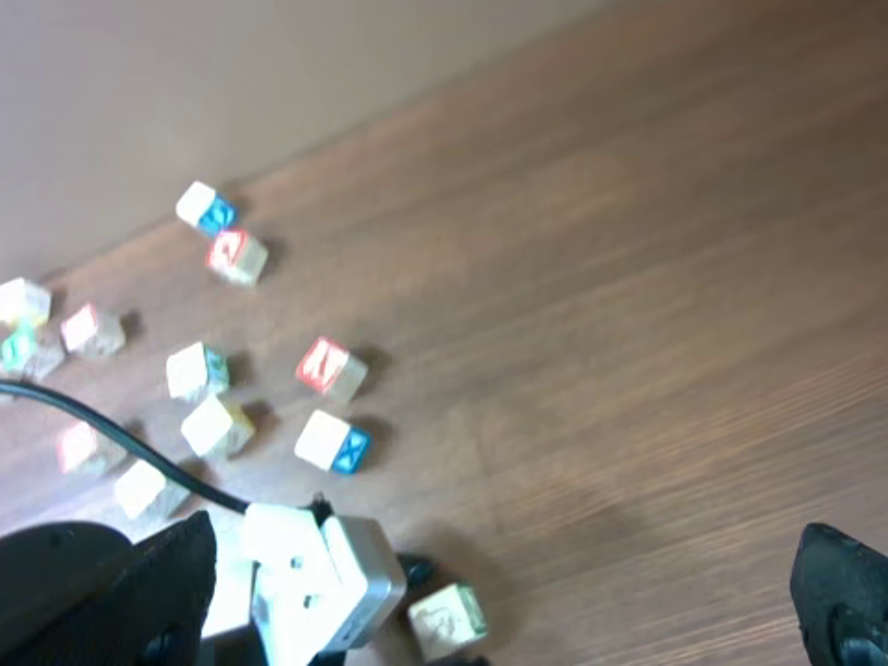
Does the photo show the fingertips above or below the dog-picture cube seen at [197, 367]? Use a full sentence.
The fingertips appear below the dog-picture cube seen at [197, 367] in the photo.

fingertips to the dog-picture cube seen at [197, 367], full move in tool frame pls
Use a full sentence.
Move 22.8 centimeters to the left, 13.5 centimeters down and 31.5 centimeters forward.

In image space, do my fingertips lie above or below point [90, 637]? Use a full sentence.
In the photo, the fingertips are above point [90, 637].

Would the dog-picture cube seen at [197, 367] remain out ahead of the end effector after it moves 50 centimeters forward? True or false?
false

